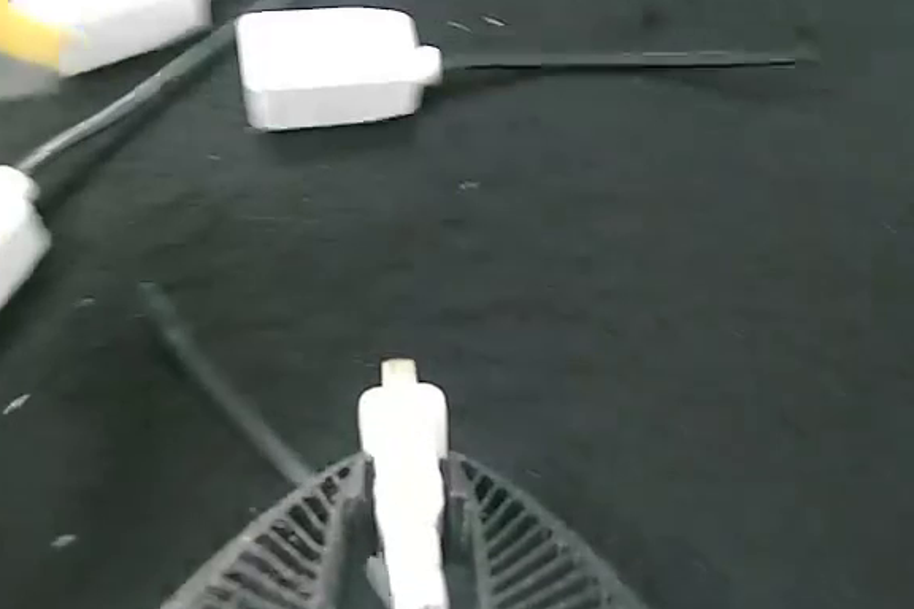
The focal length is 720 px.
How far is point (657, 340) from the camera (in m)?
0.203
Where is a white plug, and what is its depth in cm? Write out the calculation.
Location: (322, 67)
Edge pixels: (240, 72), (440, 61)
Apparent size = √((440 − 240)² + (72 − 61)²) = 200 px
Real size ≈ 6.1 cm
Distance from the camera = focal length × real size ÷ apparent size = 720 × 6.1 ÷ 200 = 22.0 cm
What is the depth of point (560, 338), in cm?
20.1
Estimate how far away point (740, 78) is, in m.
0.242
